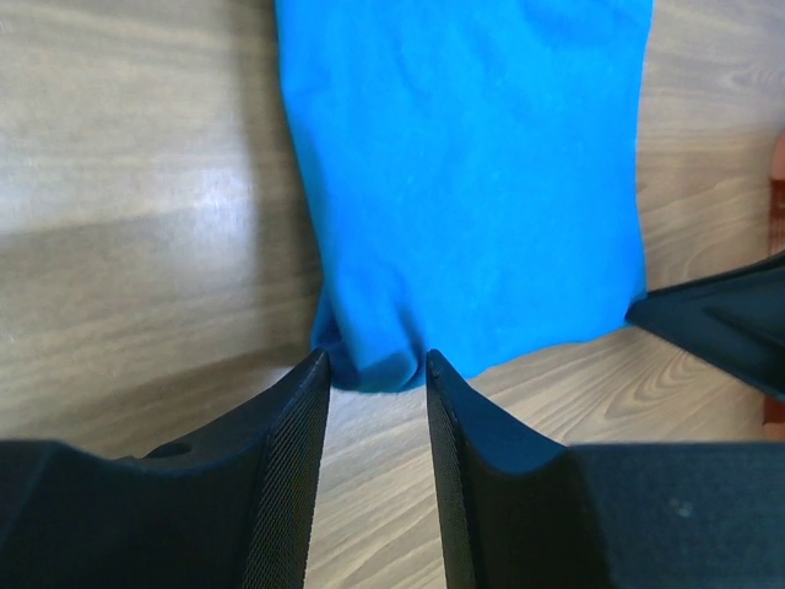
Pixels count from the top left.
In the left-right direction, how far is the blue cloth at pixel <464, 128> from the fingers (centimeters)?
right by 3 centimeters
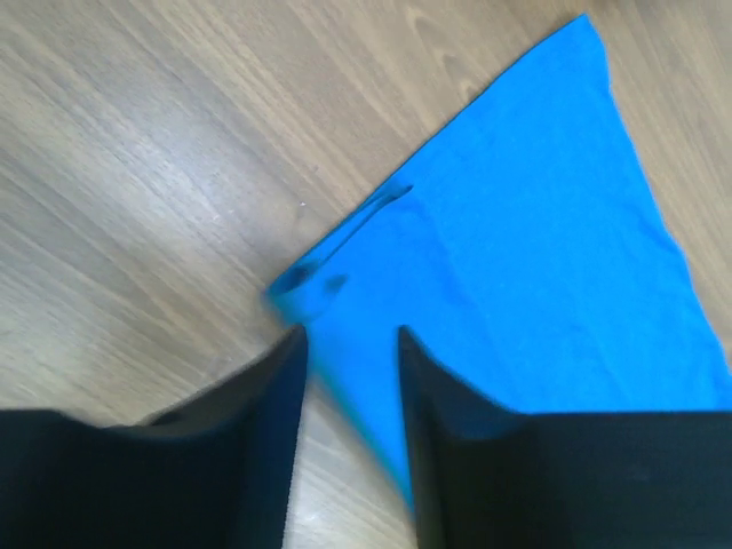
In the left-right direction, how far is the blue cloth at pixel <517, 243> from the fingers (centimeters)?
right by 10 centimeters
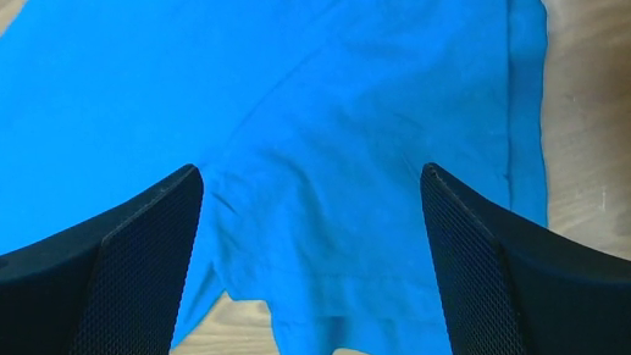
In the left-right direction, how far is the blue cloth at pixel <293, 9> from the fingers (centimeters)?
left by 1 centimeter
